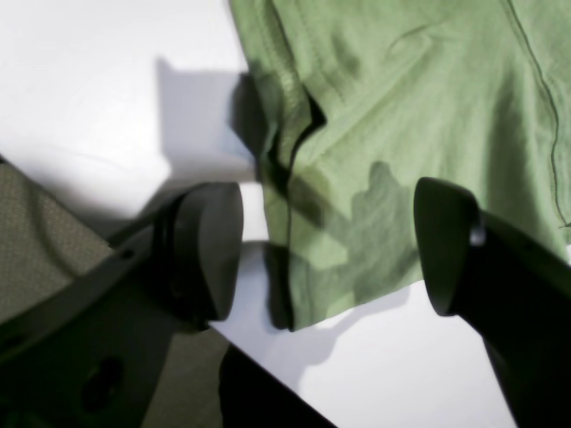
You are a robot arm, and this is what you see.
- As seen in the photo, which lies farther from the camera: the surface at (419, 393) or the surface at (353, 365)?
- The surface at (419, 393).
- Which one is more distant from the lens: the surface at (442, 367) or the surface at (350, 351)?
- The surface at (442, 367).
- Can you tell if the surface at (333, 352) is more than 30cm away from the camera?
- No.
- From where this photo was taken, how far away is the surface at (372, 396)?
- 19.6cm.
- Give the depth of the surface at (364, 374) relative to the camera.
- 18.4cm.
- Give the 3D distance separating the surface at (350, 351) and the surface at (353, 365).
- 1.3cm.
